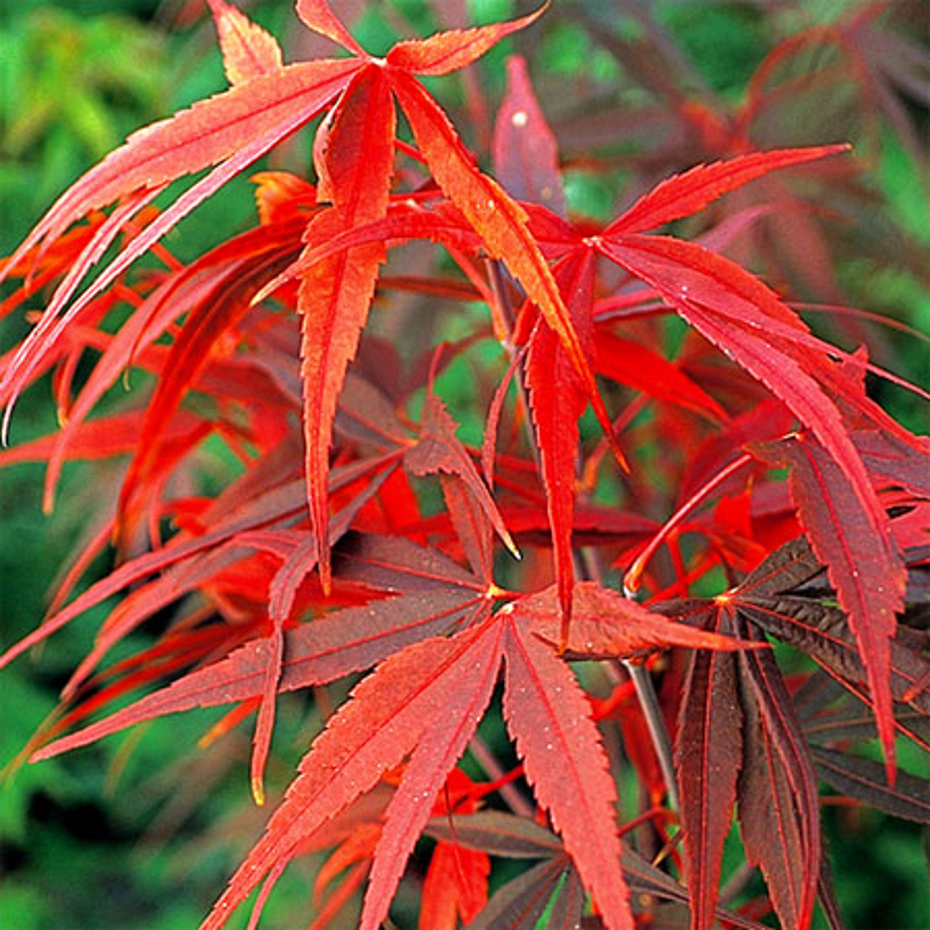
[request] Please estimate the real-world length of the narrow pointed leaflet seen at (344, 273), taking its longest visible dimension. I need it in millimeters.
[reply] Maybe 70 millimeters.
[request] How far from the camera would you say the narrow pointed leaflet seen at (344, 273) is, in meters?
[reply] The depth is 0.273 meters.
